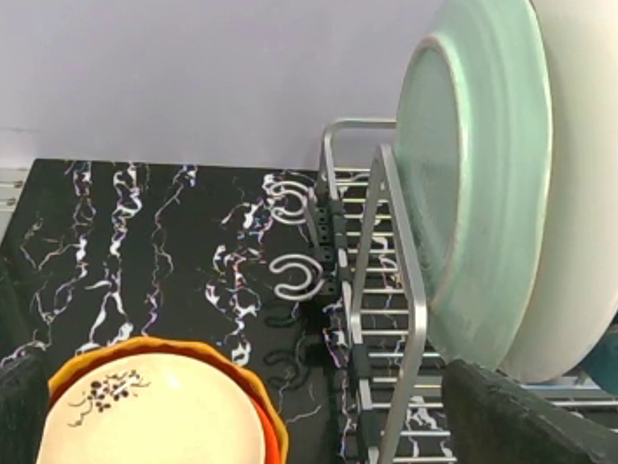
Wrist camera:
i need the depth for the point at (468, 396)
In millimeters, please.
134 mm

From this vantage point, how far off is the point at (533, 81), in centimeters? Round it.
27 cm

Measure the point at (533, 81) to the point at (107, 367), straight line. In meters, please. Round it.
0.35 m

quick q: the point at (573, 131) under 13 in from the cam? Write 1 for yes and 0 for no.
1

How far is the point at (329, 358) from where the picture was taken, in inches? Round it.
23 in

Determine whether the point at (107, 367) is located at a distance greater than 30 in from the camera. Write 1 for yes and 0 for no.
0

